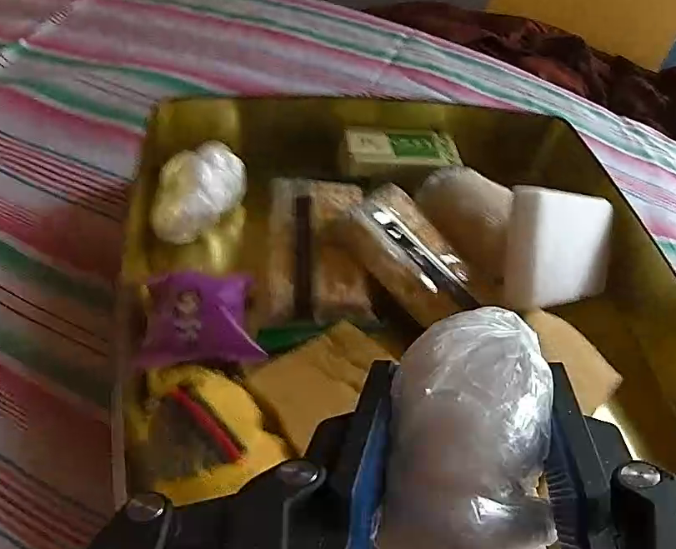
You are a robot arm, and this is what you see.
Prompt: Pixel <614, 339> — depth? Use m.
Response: Roughly 0.273 m.

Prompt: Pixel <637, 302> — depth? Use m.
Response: Roughly 0.271 m.

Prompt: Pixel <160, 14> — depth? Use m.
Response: Roughly 0.427 m.

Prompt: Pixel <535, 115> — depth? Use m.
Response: Roughly 0.317 m.

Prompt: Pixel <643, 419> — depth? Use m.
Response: Roughly 0.240 m.

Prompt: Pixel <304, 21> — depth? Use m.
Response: Roughly 0.455 m.

